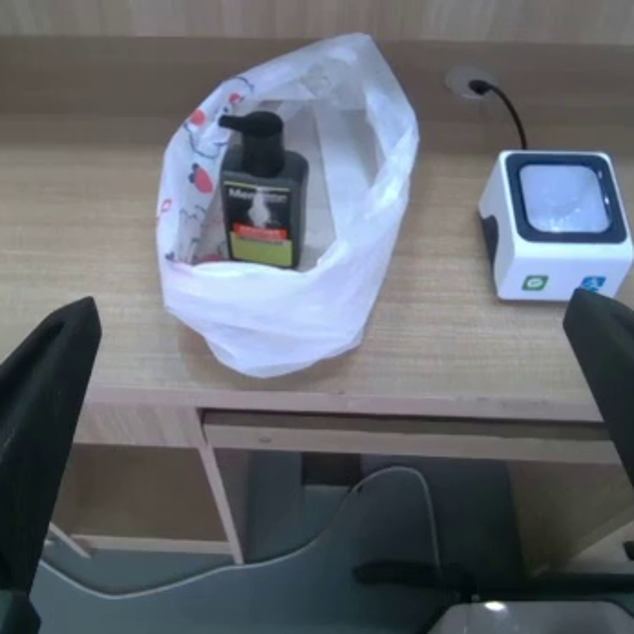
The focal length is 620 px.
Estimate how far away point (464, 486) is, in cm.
112.0
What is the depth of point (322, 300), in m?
0.40
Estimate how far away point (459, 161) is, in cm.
58.6
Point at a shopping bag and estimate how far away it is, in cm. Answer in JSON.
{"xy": [293, 313], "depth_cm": 40.4}
